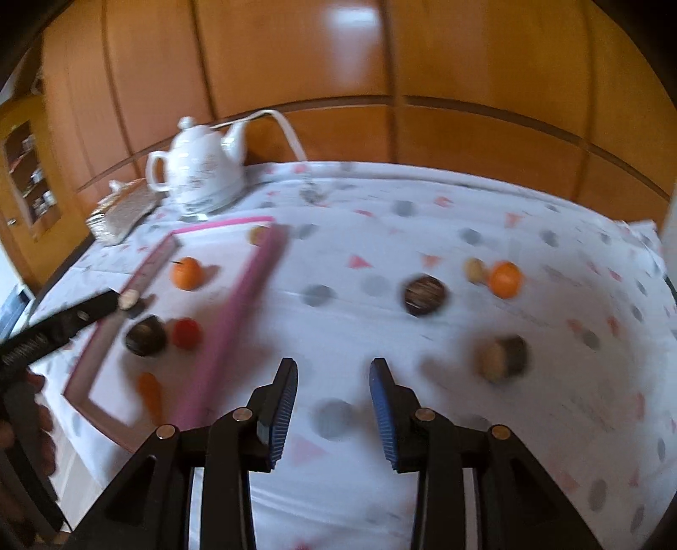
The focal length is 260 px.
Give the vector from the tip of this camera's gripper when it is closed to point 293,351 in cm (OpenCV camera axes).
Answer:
(-3.4, 1.0, 8.1)

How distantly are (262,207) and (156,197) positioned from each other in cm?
40.8

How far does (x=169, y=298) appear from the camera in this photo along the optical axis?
0.899 ft

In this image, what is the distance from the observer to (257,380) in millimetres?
193

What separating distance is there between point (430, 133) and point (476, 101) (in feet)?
0.357

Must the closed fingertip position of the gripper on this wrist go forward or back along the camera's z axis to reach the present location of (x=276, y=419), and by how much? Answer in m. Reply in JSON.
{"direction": "back", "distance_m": 0.051}

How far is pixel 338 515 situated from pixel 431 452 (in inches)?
4.46

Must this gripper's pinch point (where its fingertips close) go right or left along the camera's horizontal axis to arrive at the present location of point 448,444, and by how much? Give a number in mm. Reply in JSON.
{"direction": "right", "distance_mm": 32}

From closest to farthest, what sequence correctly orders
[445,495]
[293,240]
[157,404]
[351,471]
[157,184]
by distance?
1. [445,495]
2. [351,471]
3. [157,404]
4. [293,240]
5. [157,184]

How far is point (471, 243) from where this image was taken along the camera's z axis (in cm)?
29.9

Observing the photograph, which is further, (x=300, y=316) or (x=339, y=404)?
(x=300, y=316)

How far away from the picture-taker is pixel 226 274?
11.43 inches

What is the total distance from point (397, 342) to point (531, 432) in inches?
5.50

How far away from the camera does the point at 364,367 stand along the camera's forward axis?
0.644ft

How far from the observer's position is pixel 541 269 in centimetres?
25.7

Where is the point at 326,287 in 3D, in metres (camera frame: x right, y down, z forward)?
(-0.007, -0.008, 0.260)

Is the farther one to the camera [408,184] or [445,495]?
[408,184]

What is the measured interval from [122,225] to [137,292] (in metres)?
0.364

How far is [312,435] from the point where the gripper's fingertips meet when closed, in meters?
0.069

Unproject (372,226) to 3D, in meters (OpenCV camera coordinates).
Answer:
(0.051, -0.089, 0.330)

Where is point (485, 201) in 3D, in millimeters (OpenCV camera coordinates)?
(255, -158, 364)

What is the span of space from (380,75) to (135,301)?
496mm

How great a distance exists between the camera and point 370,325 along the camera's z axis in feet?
0.735

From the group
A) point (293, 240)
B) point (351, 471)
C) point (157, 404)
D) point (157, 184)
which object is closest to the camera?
point (351, 471)

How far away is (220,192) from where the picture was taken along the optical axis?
0.412 m

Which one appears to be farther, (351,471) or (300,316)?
(300,316)

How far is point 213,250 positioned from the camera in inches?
13.20
